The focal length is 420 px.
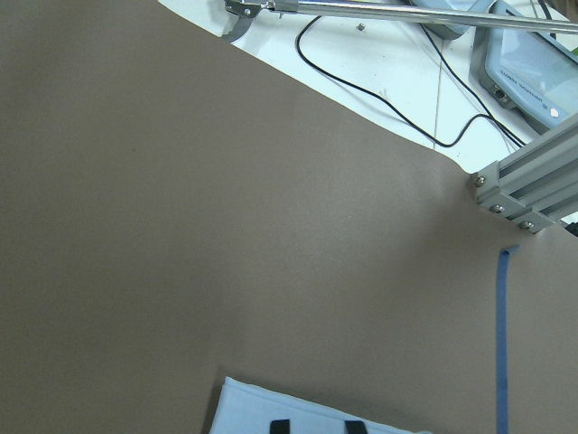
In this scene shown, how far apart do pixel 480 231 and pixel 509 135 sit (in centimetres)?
34.6

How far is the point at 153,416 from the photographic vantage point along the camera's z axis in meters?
0.192

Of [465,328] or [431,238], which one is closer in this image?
[465,328]

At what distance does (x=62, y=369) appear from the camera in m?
0.185

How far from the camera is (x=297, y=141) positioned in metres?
0.295

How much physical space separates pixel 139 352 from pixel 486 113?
0.582m

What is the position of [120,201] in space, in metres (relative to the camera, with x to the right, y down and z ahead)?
(-0.091, -0.010, 0.226)

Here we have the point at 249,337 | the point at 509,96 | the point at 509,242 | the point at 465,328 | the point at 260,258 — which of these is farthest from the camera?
the point at 509,96

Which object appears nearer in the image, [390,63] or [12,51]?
[12,51]

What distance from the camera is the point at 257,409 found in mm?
211

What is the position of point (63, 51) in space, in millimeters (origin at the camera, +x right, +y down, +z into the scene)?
(-133, -99, 247)

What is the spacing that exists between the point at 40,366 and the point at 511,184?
0.319m

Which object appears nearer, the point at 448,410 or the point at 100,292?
the point at 100,292

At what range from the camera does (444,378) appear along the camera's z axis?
266 mm

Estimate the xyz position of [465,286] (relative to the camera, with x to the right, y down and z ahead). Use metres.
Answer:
(0.128, 0.048, 0.306)

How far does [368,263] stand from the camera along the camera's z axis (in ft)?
0.911

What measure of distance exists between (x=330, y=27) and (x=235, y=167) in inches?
13.98

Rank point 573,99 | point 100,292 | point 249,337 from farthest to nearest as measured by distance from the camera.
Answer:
1. point 573,99
2. point 249,337
3. point 100,292

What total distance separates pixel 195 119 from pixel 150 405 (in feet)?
0.545

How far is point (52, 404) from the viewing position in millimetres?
178

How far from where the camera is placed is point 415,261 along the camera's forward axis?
29.5 centimetres

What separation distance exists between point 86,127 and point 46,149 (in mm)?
25

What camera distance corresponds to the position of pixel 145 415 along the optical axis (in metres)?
0.191
